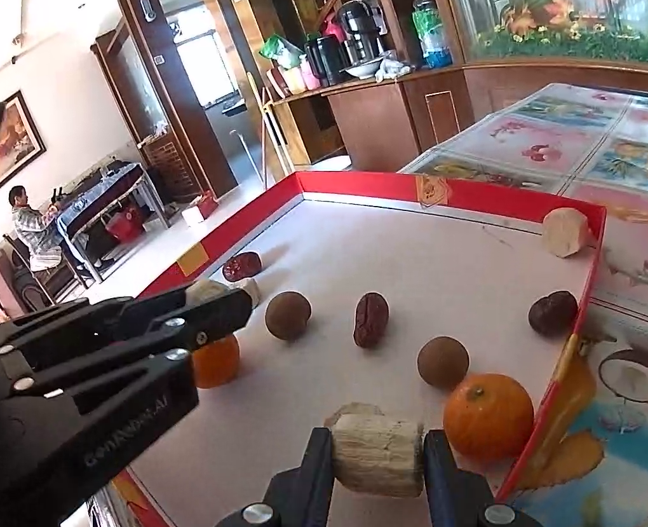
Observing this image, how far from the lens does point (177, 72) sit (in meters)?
3.139

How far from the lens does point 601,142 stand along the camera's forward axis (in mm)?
325

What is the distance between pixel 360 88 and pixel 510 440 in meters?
1.578

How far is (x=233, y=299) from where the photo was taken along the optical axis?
0.166 metres

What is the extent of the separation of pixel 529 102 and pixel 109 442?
1.950ft

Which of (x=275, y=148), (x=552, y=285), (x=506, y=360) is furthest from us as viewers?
(x=275, y=148)

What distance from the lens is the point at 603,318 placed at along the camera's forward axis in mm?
155

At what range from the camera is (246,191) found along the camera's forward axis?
3403mm

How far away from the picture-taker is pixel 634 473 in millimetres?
91

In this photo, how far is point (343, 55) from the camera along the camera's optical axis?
5.182ft

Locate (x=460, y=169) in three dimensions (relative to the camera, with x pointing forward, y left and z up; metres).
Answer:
(0.338, -0.121, 0.090)

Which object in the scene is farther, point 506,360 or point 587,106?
point 587,106

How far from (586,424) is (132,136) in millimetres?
5036

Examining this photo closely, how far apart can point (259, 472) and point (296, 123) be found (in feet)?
6.753

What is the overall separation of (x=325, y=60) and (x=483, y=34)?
65.8 cm

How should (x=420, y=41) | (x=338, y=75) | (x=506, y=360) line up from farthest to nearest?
(x=338, y=75)
(x=420, y=41)
(x=506, y=360)

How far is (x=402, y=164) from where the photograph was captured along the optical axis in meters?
1.582

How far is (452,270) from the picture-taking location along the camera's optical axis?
21.4 cm

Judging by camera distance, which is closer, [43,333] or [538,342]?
[43,333]

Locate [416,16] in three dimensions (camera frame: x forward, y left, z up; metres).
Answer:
(1.236, -0.298, 0.947)

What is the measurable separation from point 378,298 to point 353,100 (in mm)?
1534

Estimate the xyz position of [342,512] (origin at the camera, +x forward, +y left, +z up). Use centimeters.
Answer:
(12.0, -0.4, -8.8)
